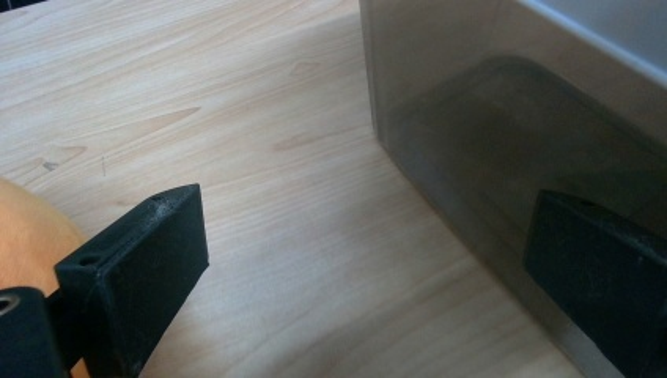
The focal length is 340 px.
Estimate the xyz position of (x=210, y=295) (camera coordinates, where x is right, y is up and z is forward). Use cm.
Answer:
(-5.7, -4.9, 15.7)

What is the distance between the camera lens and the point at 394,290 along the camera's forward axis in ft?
0.500

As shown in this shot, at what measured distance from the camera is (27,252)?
0.103m

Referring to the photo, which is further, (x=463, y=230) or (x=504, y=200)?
(x=463, y=230)

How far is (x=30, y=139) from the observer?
217 mm

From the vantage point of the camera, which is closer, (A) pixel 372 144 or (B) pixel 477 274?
(B) pixel 477 274

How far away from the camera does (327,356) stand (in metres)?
0.140

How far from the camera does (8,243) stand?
10.2cm

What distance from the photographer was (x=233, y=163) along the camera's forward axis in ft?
0.640

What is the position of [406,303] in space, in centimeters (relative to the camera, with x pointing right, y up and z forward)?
(3.2, -5.0, 14.9)

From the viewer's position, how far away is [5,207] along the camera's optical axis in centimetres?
11.1

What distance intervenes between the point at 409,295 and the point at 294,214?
2.67 inches

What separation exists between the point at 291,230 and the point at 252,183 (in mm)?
37

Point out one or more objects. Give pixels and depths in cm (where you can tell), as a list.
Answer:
- round orange soft toy (30, 237): 10.7 cm
- translucent wall (504, 134)

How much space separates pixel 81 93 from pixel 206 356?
0.675 ft

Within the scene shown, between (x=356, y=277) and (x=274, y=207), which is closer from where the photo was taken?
(x=356, y=277)

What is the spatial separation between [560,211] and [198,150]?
183mm

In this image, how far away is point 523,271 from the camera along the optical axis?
12.4cm
